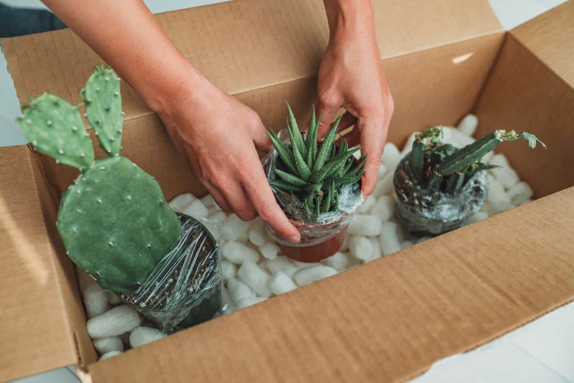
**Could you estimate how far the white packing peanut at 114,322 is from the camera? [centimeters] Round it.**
56 cm

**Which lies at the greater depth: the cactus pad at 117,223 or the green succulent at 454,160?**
the green succulent

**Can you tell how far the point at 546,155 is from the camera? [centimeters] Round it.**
66 cm

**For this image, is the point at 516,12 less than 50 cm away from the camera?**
no

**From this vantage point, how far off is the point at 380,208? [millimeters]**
676 mm

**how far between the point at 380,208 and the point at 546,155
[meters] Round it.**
0.18 m

